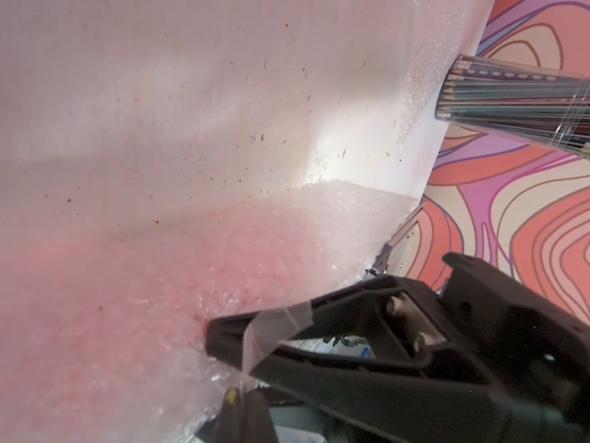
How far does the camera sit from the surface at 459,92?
~499 millimeters.
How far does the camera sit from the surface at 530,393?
~104 millimeters.
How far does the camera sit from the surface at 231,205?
~188 millimeters.
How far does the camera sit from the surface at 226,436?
~76 millimeters.
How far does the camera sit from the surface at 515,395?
~101 millimeters.
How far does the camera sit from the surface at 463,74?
~495 millimeters.
